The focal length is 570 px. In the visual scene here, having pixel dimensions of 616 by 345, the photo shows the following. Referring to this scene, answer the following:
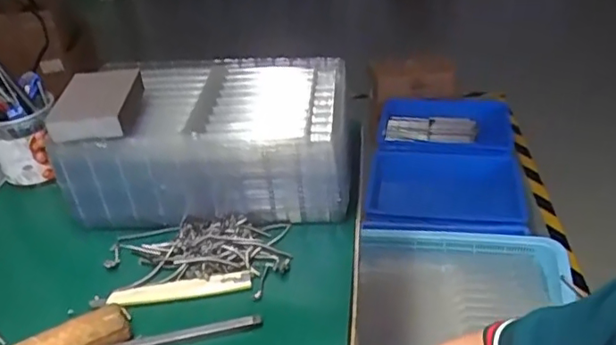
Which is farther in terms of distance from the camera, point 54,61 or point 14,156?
point 54,61

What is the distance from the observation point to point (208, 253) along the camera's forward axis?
0.52 metres

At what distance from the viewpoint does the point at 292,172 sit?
20.34 inches

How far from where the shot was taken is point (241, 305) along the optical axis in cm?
47.9

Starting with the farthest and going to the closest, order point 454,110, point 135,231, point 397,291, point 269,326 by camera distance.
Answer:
1. point 454,110
2. point 397,291
3. point 135,231
4. point 269,326

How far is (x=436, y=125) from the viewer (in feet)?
5.91

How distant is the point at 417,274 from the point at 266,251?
0.42 m

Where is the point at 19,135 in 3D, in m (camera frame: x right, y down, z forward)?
(-0.308, -0.040, 0.605)

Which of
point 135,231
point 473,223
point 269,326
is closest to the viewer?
point 269,326

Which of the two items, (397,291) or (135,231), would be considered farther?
(397,291)

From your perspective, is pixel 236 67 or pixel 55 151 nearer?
pixel 55 151

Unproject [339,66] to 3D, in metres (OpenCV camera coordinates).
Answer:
(0.034, -0.113, 0.604)

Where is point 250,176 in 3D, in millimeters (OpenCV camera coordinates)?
(-54, 4, 529)

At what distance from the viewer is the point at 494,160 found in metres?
1.57

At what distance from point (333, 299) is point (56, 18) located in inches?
81.45

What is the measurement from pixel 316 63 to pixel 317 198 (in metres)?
0.16

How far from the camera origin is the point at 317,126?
0.53 metres

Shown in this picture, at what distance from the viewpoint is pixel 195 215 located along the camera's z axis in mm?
556

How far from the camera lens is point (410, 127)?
1.81 metres

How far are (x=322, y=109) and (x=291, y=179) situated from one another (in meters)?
0.08

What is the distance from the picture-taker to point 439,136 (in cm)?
183.7

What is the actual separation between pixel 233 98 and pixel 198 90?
36 millimetres

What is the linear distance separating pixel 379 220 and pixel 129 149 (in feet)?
3.03
